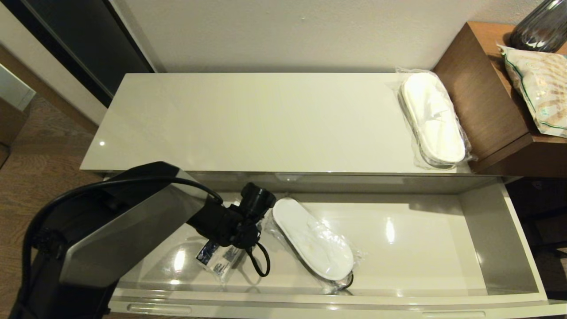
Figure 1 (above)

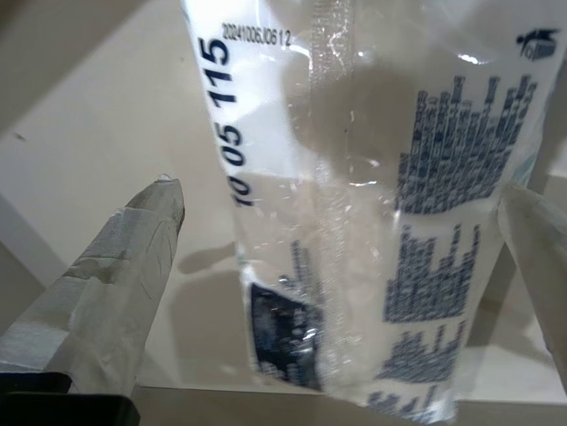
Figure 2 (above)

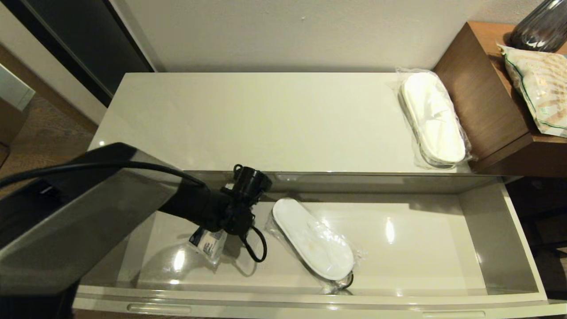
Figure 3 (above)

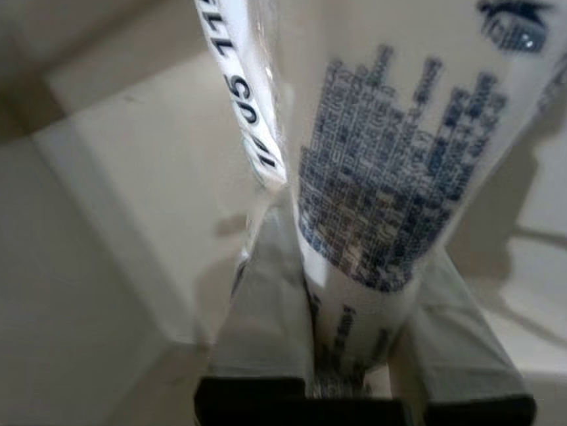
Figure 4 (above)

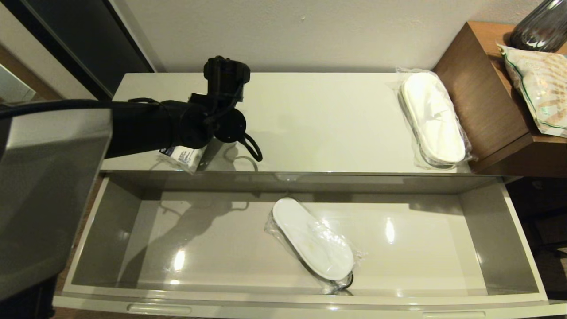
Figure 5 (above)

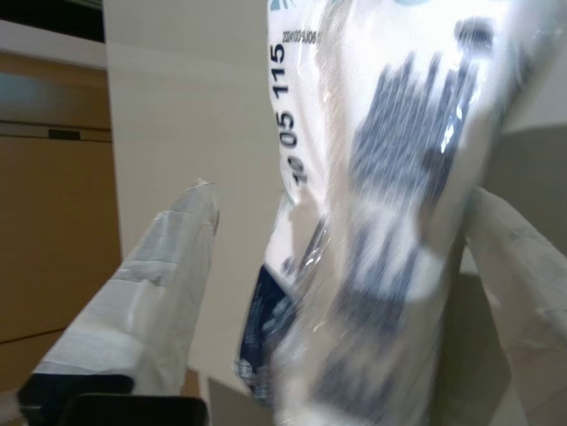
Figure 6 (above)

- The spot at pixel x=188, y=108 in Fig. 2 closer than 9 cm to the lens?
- no
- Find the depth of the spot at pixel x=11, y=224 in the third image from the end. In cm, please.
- 35.1 cm
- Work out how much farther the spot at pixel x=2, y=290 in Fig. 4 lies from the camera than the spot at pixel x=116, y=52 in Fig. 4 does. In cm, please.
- 4.6 cm
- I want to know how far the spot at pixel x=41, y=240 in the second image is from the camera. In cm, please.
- 33.3 cm
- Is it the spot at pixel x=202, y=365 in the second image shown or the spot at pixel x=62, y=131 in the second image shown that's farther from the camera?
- the spot at pixel x=202, y=365 in the second image shown
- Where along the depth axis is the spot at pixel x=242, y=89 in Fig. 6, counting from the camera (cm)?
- 26.6 cm
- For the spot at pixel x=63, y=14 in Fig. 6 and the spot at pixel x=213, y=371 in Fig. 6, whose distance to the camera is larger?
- the spot at pixel x=63, y=14 in Fig. 6
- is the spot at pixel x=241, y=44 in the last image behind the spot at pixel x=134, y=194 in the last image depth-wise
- no
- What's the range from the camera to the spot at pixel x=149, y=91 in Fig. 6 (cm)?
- 34.6 cm
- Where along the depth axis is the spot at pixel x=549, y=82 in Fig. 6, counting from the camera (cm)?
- 14.8 cm
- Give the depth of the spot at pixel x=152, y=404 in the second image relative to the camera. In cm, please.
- 38.1 cm
